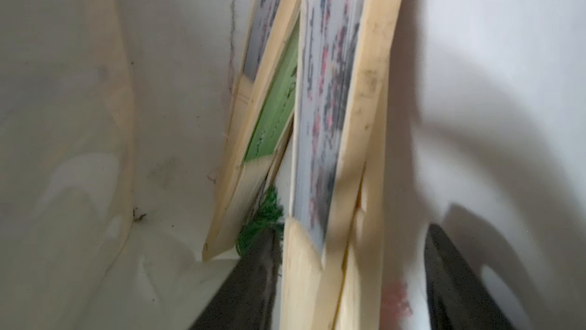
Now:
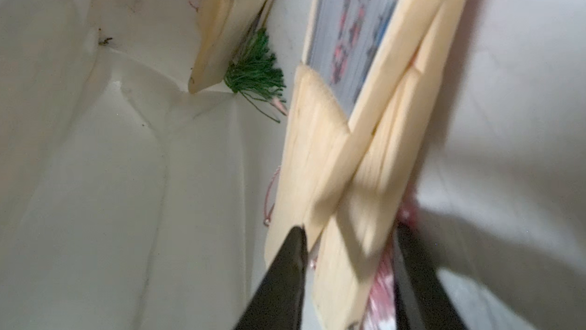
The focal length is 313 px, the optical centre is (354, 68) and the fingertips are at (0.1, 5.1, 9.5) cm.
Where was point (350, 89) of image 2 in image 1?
[320, 233]
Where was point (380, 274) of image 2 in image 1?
out of view
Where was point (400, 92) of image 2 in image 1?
[355, 229]
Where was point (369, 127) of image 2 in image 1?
[337, 263]
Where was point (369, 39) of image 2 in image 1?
[326, 191]
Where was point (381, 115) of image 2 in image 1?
[346, 252]
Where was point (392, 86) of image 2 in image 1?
[348, 225]
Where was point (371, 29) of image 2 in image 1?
[326, 184]
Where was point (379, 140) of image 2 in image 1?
[349, 274]
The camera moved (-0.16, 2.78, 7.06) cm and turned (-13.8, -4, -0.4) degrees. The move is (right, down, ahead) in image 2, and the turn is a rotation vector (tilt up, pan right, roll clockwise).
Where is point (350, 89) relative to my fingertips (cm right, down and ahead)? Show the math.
Match in image 1: (320, 233)
Lens distortion: small, but non-square pixels can throw off triangulation
Depth ≈ 8.6 cm
Right of the camera = (x − centre x) × depth ÷ focal length = (350 − 354) × 8.6 ÷ 313 = -0.1 cm
Down from the camera = (y − centre y) × depth ÷ focal length = (89 − 68) × 8.6 ÷ 313 = 0.6 cm
Offset = (right, down, depth) − fingertips = (-0.1, 0.6, 8.6) − (0.1, 5.1, 9.5) = (-0.2, -4.5, -0.9) cm
Between the fingers? no
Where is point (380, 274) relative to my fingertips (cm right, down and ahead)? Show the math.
Match in image 1: out of view, so can't triangulate
Depth ≈ 9.3 cm
Right of the camera ≈ 0.8 cm
Down from the camera ≈ 5.7 cm
Offset = (right, down, depth) − fingertips = (0.8, 5.7, 9.3) − (0.1, 5.1, 9.5) = (0.7, 0.6, -0.2) cm
Between the fingers? yes
